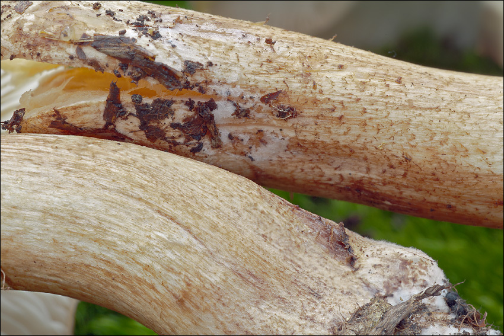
In this image, the depth of the dark brown debris seen at column 139, row 60 is roughly six centimetres.
In camera coordinates, the spot at pixel column 187, row 202 has a depth of six centimetres.
Measured from the camera, the spot at pixel column 287, row 227 is six centimetres away.
As far as I can tell, the spot at pixel column 65, row 32 is six centimetres from the camera.
Measured from the camera, the spot at pixel column 245, row 86 is seven centimetres away.
Taking depth into account, the spot at pixel column 65, row 32 and the spot at pixel column 287, row 227 are three centimetres apart.
